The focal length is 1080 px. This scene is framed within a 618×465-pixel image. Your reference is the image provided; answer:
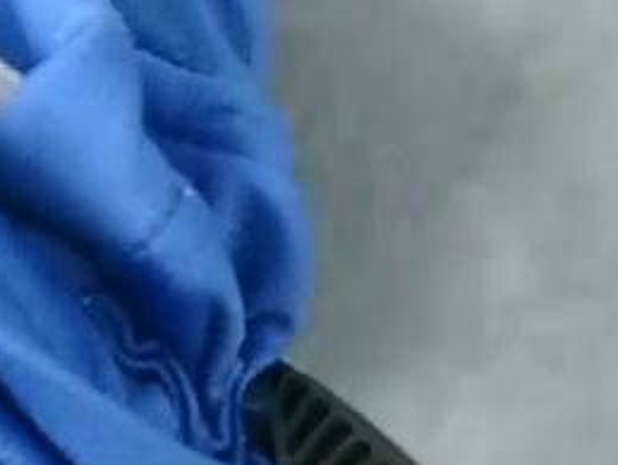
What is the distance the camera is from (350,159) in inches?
6.62

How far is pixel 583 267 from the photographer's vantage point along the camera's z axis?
0.167 metres

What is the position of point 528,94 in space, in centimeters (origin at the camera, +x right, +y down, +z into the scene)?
(3.3, -2.1, 16.6)

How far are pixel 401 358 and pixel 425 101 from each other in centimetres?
4.0

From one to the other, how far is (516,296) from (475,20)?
4.2cm

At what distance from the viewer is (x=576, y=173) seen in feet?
0.545

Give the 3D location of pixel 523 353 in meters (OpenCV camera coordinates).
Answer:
(0.033, 0.018, 0.168)

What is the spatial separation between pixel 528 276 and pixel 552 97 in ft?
0.089

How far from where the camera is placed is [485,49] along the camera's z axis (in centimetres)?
16.6

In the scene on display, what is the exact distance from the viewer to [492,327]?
0.551 feet

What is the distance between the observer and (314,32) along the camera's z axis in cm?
16.8

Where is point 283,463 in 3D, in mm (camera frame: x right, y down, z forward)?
(-3, 24, 113)

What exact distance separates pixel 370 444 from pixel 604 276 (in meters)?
0.066

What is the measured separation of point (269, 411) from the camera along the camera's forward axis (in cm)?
12.2

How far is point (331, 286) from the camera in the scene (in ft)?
0.555

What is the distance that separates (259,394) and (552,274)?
0.060 m

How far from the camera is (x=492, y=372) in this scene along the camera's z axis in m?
0.168
